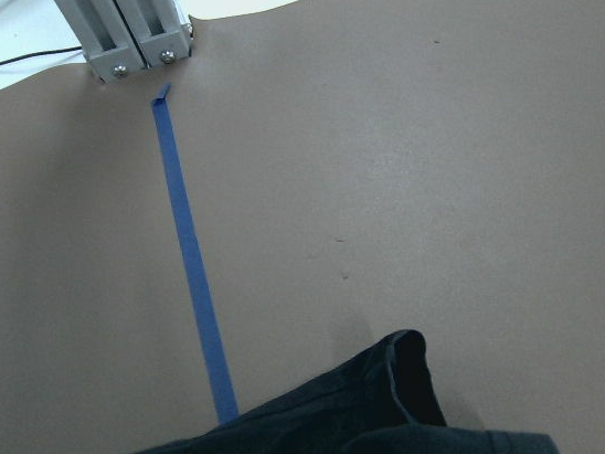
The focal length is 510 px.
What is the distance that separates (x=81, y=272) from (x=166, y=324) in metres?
0.062

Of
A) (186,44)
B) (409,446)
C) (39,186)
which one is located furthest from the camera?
(186,44)

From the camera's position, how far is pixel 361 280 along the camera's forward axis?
0.262m

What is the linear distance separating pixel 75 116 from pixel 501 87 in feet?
0.901

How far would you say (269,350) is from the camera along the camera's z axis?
0.819 ft

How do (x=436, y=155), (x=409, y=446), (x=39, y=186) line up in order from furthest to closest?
(x=39, y=186) > (x=436, y=155) > (x=409, y=446)

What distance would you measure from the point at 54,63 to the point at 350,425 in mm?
491

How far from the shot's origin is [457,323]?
0.245 meters

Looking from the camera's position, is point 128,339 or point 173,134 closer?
point 128,339

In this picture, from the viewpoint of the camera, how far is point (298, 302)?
26.0cm

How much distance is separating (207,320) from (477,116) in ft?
0.639

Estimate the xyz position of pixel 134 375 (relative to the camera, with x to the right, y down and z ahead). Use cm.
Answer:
(-8.3, 7.3, 25.2)

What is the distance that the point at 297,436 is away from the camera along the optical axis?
0.221 metres

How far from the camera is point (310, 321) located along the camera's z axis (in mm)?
254

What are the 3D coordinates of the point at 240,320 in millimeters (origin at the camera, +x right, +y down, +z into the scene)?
(-32, 48, 259)

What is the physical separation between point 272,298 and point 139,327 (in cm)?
7.0

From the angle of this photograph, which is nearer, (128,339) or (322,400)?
(322,400)

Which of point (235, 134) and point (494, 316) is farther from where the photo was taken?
point (235, 134)

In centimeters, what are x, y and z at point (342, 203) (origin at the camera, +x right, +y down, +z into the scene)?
(2.2, -1.3, 28.5)

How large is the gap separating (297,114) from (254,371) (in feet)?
0.523

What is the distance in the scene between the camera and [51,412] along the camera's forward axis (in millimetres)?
248

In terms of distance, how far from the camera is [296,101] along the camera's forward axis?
325mm

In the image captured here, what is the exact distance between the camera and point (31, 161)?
327 millimetres
